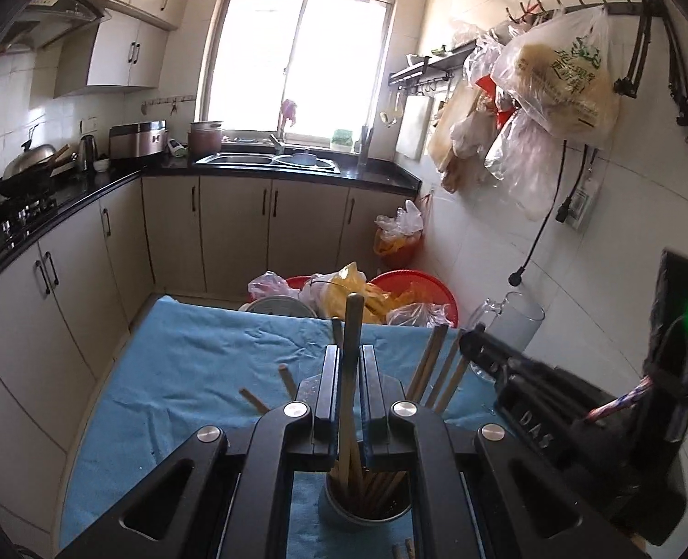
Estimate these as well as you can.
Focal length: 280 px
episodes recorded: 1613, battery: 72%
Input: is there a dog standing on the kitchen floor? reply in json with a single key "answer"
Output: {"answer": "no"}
Input: So how far away from us is the wooden chopstick at column 350, row 342 in this picture, in m? Leave out the unit.
Output: 0.128
Input: distance point column 208, row 81 and the wooden chopstick at column 350, row 342
In m, please. Leave out the unit.
Output: 2.064
Input: How far away does the blue cloth at column 191, row 365 sit from the point where this was shot, in m? Leave out the unit.
Output: 0.363
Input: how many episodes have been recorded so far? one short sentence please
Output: 1613 episodes have been recorded so far.
Input: What's the straight distance from the grey metal utensil cup at column 366, row 509 over to point column 563, row 353, in m? Leave out the unit.
Output: 0.525
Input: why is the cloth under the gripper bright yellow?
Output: it's actually blue, not yellow.
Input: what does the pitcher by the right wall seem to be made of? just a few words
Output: clear glass or plastic
